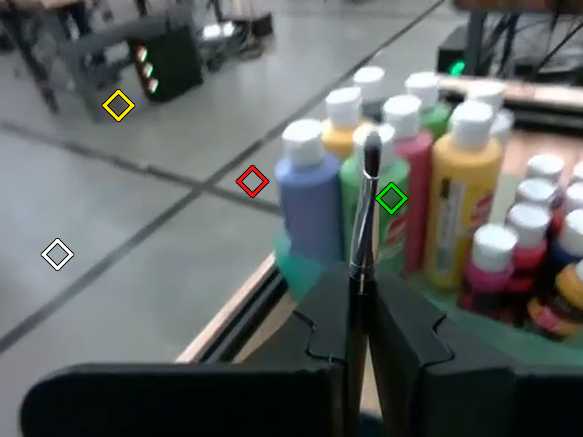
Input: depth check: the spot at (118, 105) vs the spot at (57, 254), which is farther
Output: It would be the spot at (118, 105).
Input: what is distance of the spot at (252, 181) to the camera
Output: That's 6.9ft.
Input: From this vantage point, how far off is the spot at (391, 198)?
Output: The depth is 0.9ft.
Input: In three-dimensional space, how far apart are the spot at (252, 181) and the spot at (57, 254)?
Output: It's about 3.1ft.
